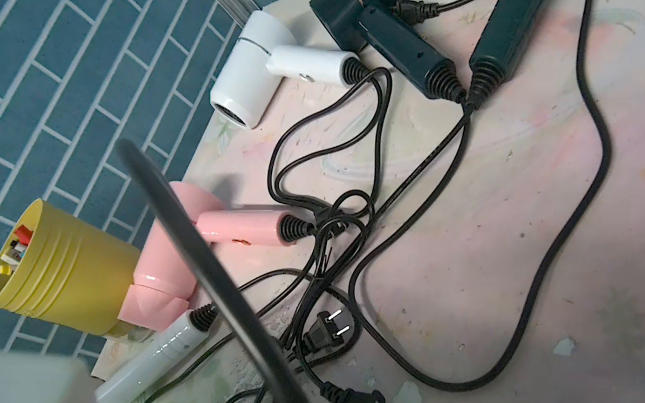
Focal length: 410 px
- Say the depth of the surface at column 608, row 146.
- 25.5 centimeters
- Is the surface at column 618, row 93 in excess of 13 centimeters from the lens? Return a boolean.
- true
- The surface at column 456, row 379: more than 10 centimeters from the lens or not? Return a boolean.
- true
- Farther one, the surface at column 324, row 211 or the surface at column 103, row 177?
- the surface at column 103, row 177
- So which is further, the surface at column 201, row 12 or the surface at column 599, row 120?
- the surface at column 201, row 12
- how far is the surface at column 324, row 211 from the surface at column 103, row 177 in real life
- 41.6 centimeters
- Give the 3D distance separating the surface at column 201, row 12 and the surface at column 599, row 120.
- 64.3 centimeters
